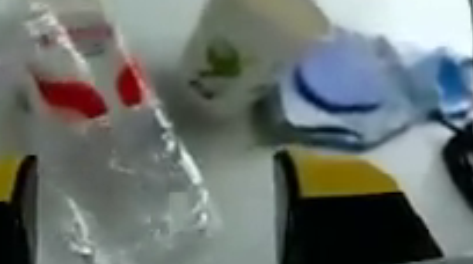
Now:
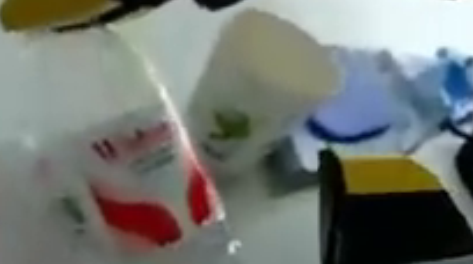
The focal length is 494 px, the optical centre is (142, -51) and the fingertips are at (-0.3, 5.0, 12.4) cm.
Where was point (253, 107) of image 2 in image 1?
[243, 41]
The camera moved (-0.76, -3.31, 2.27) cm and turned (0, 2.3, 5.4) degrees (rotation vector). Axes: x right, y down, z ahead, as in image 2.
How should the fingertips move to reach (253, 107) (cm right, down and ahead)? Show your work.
Match in image 1: (243, 41)
Lens distortion: too large to triangulate
Estimated depth ~ 23.0 cm
Right of the camera ~ 5.5 cm
Down from the camera ~ 7.8 cm
Offset = (right, down, depth) - fingertips = (5.5, 7.8, 23.0) - (-0.3, 5.0, 12.4) = (5.8, 2.8, 10.6) cm
Would the fingertips close on that exact spot? no
